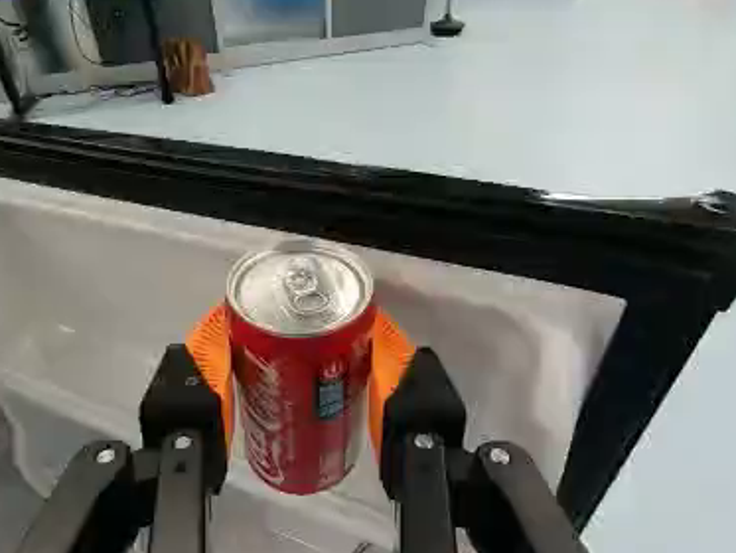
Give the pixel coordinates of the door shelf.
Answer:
(81, 271)

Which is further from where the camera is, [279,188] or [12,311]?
[12,311]

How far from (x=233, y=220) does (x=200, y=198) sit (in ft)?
0.065

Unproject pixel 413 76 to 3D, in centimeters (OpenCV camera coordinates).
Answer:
(32.1, -139.6, 327.3)

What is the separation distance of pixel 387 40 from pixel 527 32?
1.400 meters

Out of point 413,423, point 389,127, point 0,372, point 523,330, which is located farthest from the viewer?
point 389,127

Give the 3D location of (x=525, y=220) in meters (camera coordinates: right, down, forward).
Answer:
(0.058, -0.021, 0.182)

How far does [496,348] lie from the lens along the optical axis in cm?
21.6

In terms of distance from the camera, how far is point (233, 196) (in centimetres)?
21.2

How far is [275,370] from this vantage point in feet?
0.531

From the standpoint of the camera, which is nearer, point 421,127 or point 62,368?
point 62,368

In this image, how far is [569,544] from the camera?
110mm

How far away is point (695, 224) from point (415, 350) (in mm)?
102

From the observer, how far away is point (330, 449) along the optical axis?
19.0cm

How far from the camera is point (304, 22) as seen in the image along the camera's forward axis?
3.506m

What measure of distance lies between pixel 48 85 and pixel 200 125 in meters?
1.423

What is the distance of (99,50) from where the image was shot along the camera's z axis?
2.928 m

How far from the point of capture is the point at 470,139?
2.367 metres
